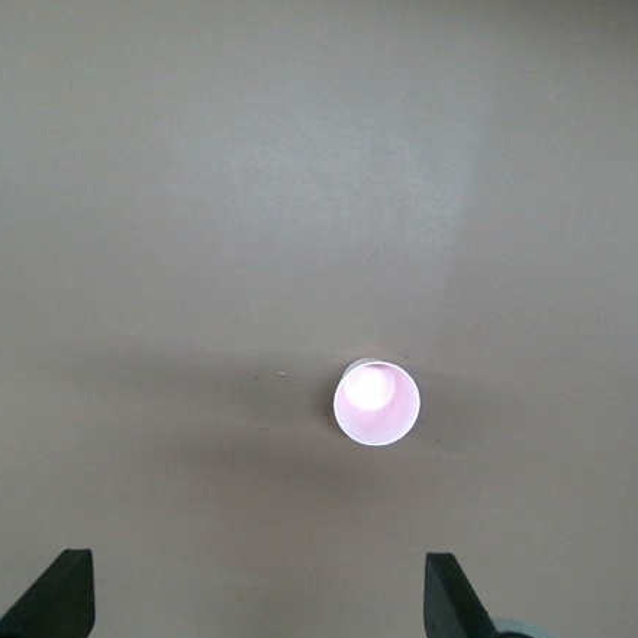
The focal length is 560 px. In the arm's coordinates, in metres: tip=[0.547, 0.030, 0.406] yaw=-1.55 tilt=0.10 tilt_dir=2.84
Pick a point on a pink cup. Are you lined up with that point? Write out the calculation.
Pink cup: at (379, 403)
Going straight down, the gripper lands at: (300, 337)
Error right in the picture ~ 0.080 m
Error up in the picture ~ -0.071 m
Picture right, in the arm's axes = (cos(yaw), sin(yaw)) = (cos(-1.55), sin(-1.55)) = (0.021, -1.000)
Picture up, in the arm's axes = (-sin(yaw), cos(yaw)) = (1.000, 0.021)
Move = error right * picture right + error up * picture up = 0.080 * (0.021, -1.000) + (-0.071) * (1.000, 0.021) = (-0.069, -0.081) m
Target = tip + move = (0.547, 0.030) + (-0.069, -0.081) = (0.478, -0.051) m
Length of the move = sqrt((-0.069)**2 + (-0.081)**2) = 0.106 m
Lined up (within 0.02 m)? 0.106 >= 0.02, so no
